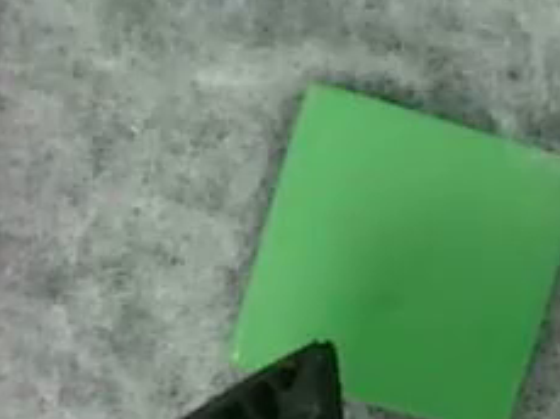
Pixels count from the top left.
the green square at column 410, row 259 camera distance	13.9 centimeters
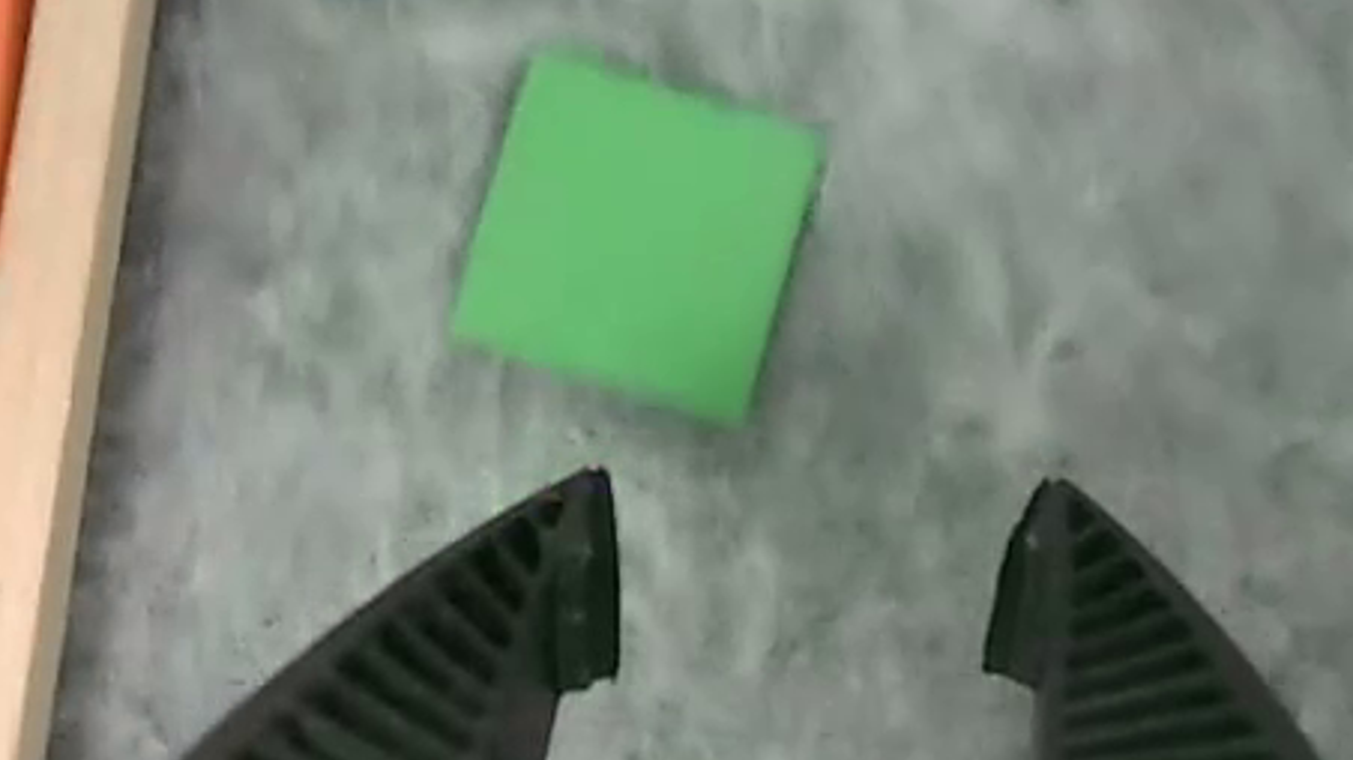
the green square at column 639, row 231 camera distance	16.1 centimeters
